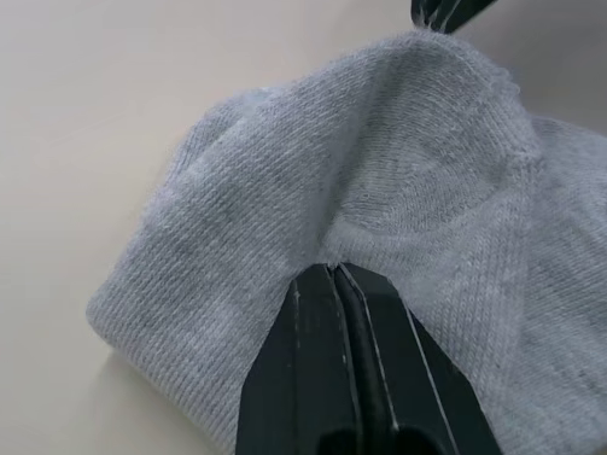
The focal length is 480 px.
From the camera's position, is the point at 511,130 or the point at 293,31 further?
the point at 293,31

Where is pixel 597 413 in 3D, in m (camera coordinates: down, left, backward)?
(0.034, -0.054, -0.087)

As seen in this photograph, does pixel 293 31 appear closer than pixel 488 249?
No

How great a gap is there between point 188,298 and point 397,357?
0.04 meters

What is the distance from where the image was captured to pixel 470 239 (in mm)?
93

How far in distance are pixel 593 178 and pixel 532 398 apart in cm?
5.3

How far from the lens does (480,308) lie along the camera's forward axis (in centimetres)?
8.4

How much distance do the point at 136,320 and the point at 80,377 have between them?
0.73 inches

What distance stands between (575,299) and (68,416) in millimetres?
101

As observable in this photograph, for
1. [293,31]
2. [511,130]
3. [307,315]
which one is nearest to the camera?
[307,315]

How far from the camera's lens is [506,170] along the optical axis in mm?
96

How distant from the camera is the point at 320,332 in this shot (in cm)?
6.8

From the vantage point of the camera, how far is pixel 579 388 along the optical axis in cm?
8.9

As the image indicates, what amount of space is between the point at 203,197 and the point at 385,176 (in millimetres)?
42

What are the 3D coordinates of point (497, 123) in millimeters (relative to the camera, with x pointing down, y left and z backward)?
(-21, -39, -98)

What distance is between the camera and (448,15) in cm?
10.2

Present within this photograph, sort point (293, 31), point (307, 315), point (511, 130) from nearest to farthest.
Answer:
point (307, 315), point (511, 130), point (293, 31)

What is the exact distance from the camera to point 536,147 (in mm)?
96

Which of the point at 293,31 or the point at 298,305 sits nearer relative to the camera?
the point at 298,305

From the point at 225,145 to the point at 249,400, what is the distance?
1.95 inches

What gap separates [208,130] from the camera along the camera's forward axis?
10.3cm

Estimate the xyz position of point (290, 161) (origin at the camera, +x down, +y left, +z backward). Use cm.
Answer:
(-1.3, 0.3, -9.3)

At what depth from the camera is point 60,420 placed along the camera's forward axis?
0.09 metres
